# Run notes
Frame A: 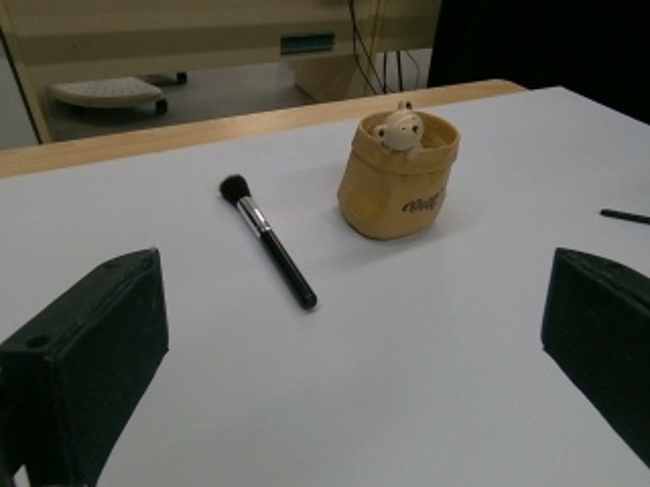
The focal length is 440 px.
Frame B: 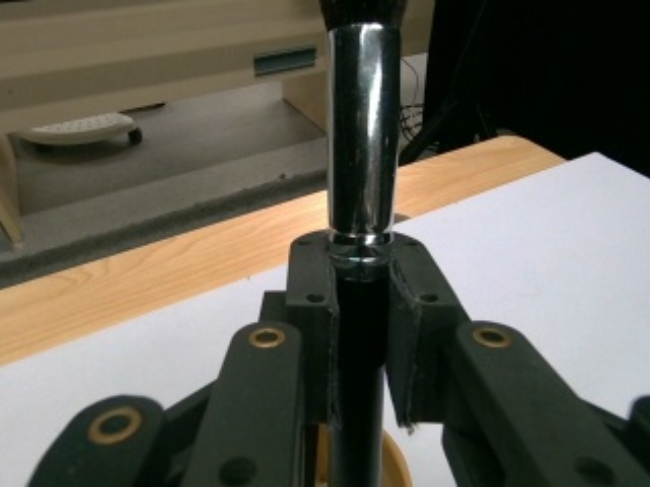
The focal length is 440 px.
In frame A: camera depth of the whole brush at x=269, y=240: 319 millimetres
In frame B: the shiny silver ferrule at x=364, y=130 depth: 88 millimetres
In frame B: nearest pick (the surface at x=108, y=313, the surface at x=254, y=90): the surface at x=108, y=313
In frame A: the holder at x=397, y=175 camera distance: 311 millimetres
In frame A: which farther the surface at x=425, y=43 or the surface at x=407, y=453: the surface at x=425, y=43
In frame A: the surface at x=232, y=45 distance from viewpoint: 1445 millimetres
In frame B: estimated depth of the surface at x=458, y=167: 483 millimetres
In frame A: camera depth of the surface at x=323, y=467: 209 millimetres
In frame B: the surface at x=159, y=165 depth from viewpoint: 1589 millimetres
